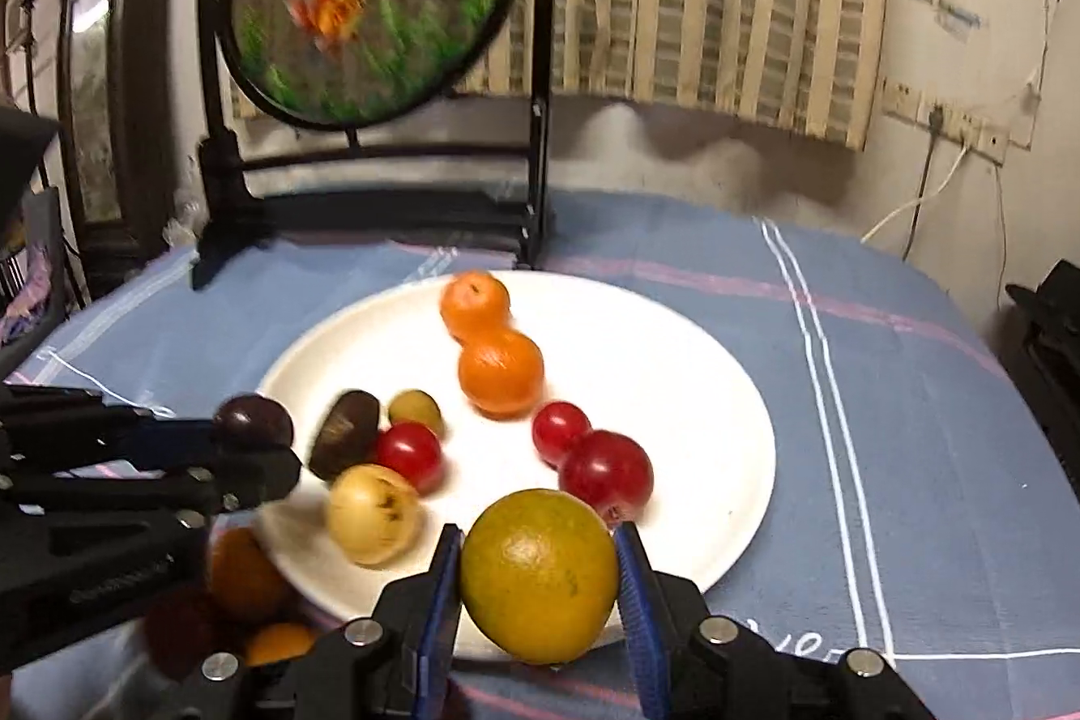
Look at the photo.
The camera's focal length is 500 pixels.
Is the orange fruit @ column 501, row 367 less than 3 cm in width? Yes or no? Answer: No.
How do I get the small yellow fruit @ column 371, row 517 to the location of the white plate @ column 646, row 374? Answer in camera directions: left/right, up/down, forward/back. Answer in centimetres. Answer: 12.2 cm right / 6.0 cm up / 11.0 cm forward.
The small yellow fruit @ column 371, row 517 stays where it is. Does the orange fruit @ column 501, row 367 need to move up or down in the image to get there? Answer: Down.
